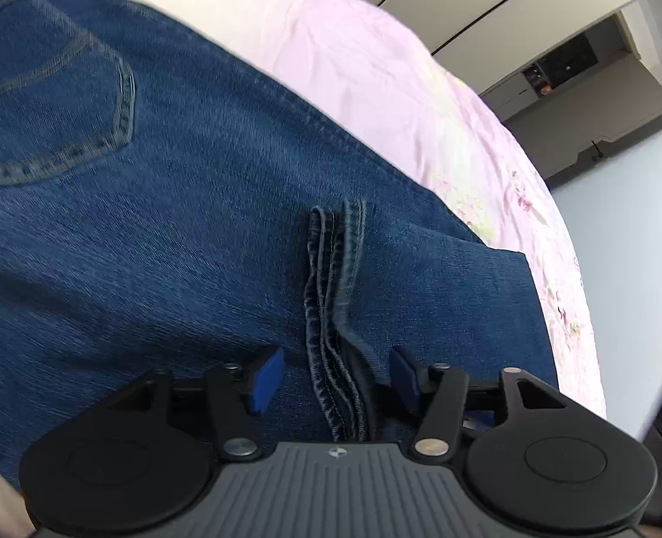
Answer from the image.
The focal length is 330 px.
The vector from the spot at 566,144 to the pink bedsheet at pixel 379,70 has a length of two hundred fifty-two centimetres.
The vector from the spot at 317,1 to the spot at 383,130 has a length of thirty centimetres.
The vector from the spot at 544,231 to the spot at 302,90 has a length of seventy-six centimetres.
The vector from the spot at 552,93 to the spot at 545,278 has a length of two hundred seventy-one centimetres.
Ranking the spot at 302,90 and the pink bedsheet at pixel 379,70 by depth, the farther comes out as the pink bedsheet at pixel 379,70.
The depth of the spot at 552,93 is two hundred twelve centimetres.
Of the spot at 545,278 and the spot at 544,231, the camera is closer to the spot at 545,278.
